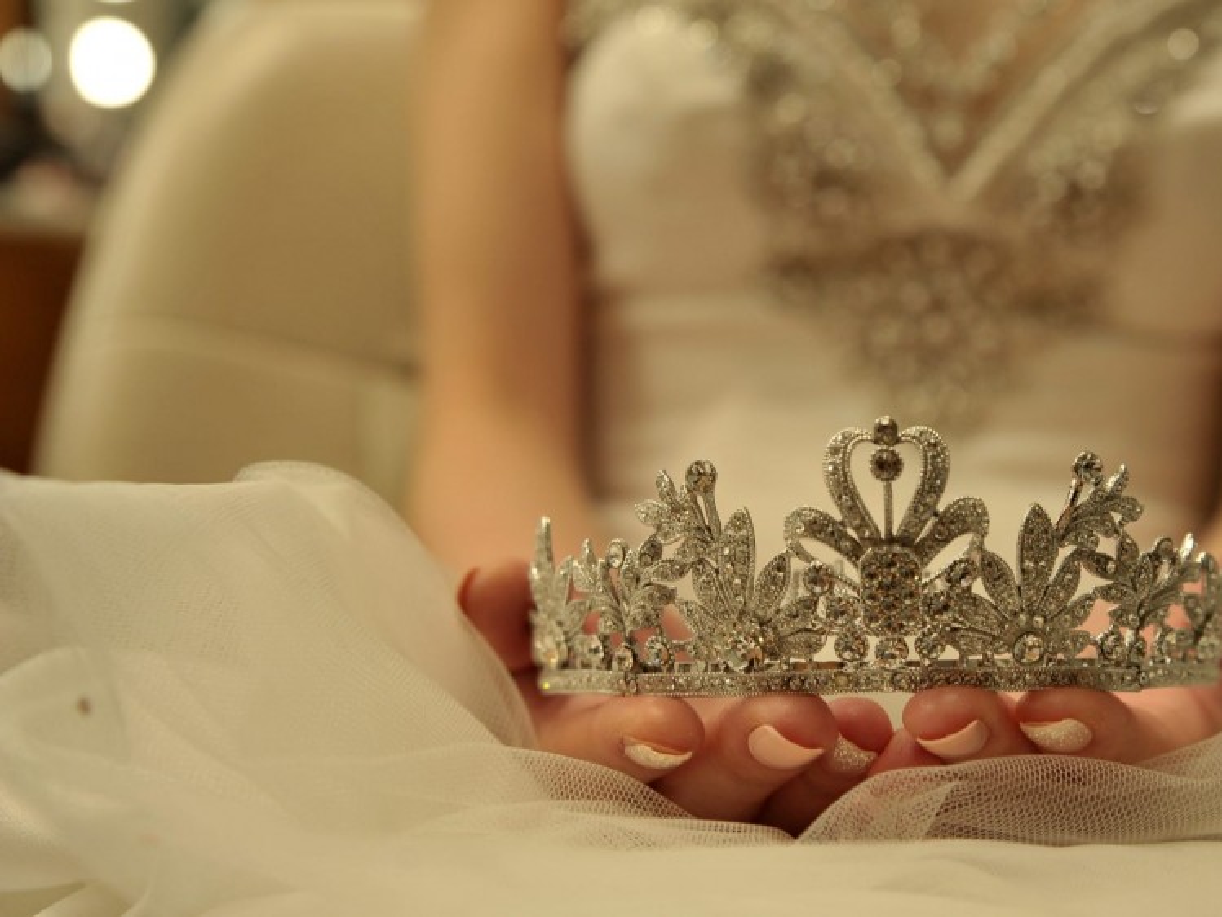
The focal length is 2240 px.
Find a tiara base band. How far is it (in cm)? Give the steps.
Location: (872, 681)
Opposite edges: (539, 686), (1214, 676)
Apparent size = √((1214 - 539)² + (686 - 676)²) = 675 px
Physical size ≈ 14.4 cm
Distance from the camera = focal length × physical size / apparent size = 2240 × 14.4 / 675 = 47.8 cm
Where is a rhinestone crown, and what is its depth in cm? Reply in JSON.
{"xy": [883, 594], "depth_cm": 47.9}
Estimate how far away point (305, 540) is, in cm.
48.6
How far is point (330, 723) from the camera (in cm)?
45.8
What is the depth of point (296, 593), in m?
0.47
